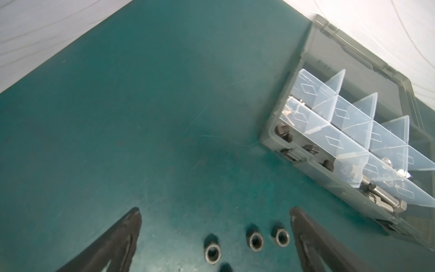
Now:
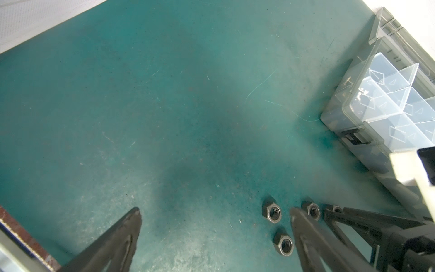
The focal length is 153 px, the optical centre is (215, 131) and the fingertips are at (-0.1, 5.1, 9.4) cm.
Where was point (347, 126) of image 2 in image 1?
[280, 147]
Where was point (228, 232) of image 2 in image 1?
out of view
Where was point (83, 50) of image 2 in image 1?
out of view
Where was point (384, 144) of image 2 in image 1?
[314, 160]
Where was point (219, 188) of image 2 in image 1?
[155, 239]
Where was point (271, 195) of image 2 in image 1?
[213, 232]
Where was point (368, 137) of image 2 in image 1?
[299, 155]
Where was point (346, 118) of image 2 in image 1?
[275, 141]
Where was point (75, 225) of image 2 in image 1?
out of view
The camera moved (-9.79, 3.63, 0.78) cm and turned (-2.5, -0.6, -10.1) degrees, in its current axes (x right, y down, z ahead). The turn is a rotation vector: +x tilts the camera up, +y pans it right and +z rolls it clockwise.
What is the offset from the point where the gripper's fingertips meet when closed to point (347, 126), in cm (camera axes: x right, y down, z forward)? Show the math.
Match in image 1: (280, 147)
Lens distortion: small
With the camera's turn undone = (280, 147) rotated by (2.5, 0.6, 10.1) degrees = (278, 152)
Disparity in x = 278 - 347 = -69 px
Pixels from centre = 278 - 215 = 63 px
Depth = (focal length · move right - pixels from centre · move ahead) / disparity = (153 · (-9.79) - 63 · 0.78) / (-69) = (-1497.87 - 49.14) / (-69) = -1547.01 / (-69) = 22.4 cm
Right of the camera = (x - centre x) · depth / focal length = (347 - 215) · 22.4 / 153 = 19.3 cm
Down from the camera = (y - centre y) · depth / focal length = (126 - 131) · 22.4 / 153 = -0.7 cm
Offset = (right, down, depth) - fingertips = (19.3, -0.7, 22.4) - (-0.1, 5.1, 9.4) = (19.4, -5.8, 13.0) cm
Between the fingers? no
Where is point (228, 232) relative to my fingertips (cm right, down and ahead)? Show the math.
Match in image 1: out of view, so can't triangulate
Estimated depth ≈ 18.0 cm
Right of the camera ≈ 1.6 cm
Down from the camera ≈ 11.1 cm
Offset = (right, down, depth) - fingertips = (1.6, 11.1, 18.0) - (-0.1, 5.1, 9.4) = (1.7, 6.0, 8.6) cm
Between the fingers? no
